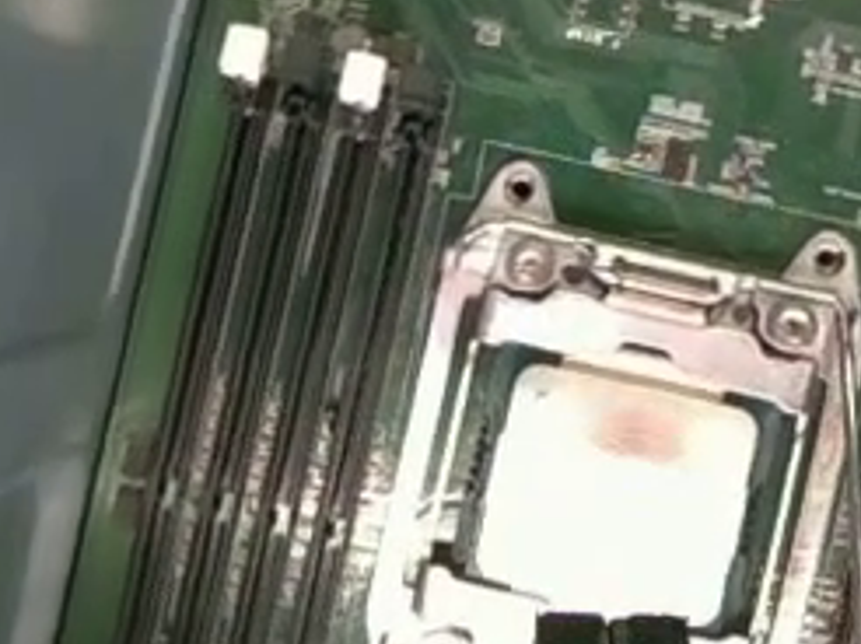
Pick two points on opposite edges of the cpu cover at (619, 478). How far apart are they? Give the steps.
Physical size ≈ 7.6 cm
Endpoints: (407, 434), (832, 523)
Size in pixels = sqrt((832 - 407)^2 + (523 - 434)^2) = 434 px
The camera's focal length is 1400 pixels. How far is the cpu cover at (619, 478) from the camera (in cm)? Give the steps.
Depth = focal length * physical size / size in pixels = 1400 * 7.6 / 434 = 24.5 cm
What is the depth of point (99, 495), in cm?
24.7
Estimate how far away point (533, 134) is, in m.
0.247
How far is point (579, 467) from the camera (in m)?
0.237
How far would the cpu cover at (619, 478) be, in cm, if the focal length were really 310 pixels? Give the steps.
Depth = focal length * physical size / size in pixels = 310 * 7.6 / 434 = 5.4 cm
